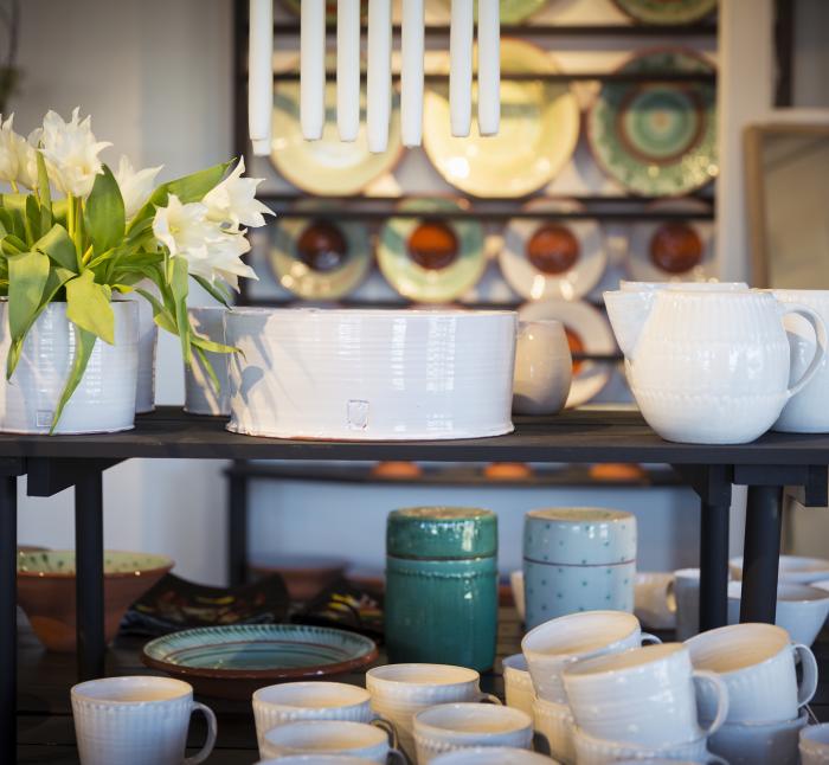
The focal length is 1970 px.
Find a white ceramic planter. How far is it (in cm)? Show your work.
Location: (372, 372)
Edges: (230, 372), (512, 374)
Size in pixels = sqrt((512 - 230)**2 + (374 - 372)**2) = 282 px
Physical size ~ 24.5 cm
Distance from the camera = focal length * physical size / size in pixels = 1970 * 24.5 / 282 = 171.2 cm
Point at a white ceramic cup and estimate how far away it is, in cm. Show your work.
Location: (642, 696)
Edges: (567, 692), (727, 700)
Size in pixels = sqrt((727 - 567)**2 + (700 - 692)**2) = 160 px
Physical size ~ 12.5 cm
Distance from the camera = focal length * physical size / size in pixels = 1970 * 12.5 / 160 = 153.9 cm
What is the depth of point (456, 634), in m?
1.970
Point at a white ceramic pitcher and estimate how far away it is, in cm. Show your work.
Location: (708, 360)
Edges: (618, 341), (810, 379)
Size in pixels = sqrt((810 - 618)**2 + (379 - 341)**2) = 196 px
Physical size ~ 16.9 cm
Distance from the camera = focal length * physical size / size in pixels = 1970 * 16.9 / 196 = 169.9 cm
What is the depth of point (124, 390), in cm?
177.7
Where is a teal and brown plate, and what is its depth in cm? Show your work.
Location: (257, 655)
Edges: (143, 660), (376, 650)
Size in pixels = sqrt((376 - 143)**2 + (660 - 650)**2) = 233 px
Physical size ~ 23.4 cm
Distance from the camera = focal length * physical size / size in pixels = 1970 * 23.4 / 233 = 197.8 cm
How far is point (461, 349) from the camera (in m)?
1.722
